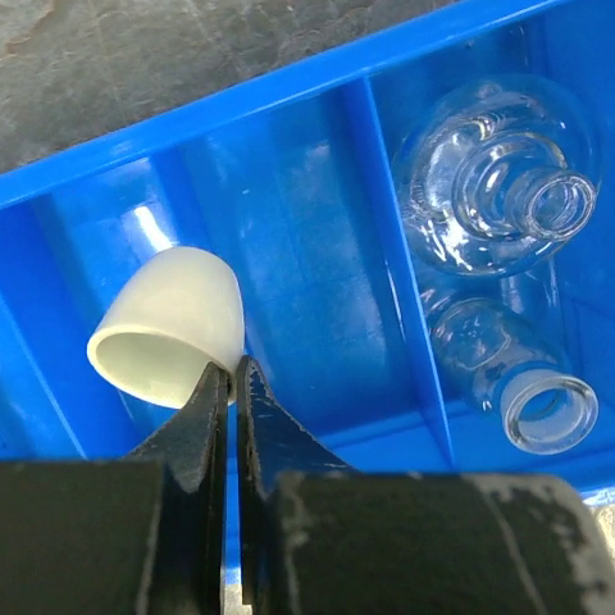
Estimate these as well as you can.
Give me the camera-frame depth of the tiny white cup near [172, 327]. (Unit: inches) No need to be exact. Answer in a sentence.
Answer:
Seen from the camera, the tiny white cup near [172, 327] lies at a depth of 5 in.
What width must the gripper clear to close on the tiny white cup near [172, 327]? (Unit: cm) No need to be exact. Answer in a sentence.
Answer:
Edge to edge, the tiny white cup near [172, 327] spans 4 cm.
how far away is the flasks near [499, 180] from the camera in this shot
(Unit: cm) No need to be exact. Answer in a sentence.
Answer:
The flasks near [499, 180] sits 17 cm from the camera.
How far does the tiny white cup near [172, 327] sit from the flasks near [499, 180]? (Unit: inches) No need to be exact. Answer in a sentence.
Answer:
Between the flasks near [499, 180] and the tiny white cup near [172, 327], the distance is 5 in.
